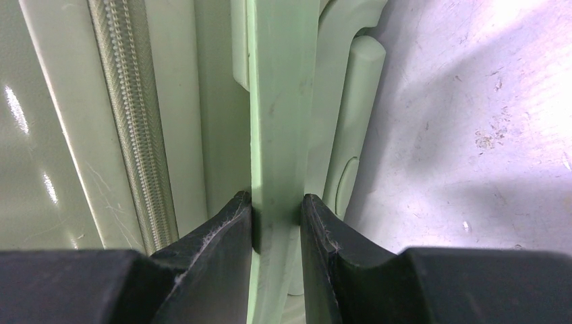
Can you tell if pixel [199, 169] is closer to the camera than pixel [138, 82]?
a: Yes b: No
b
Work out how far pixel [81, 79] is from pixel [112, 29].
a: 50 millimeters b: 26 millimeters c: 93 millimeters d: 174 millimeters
b
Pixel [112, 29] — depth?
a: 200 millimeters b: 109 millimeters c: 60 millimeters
b
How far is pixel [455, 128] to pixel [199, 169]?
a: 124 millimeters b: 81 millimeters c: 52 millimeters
a
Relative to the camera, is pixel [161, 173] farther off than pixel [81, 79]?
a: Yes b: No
a
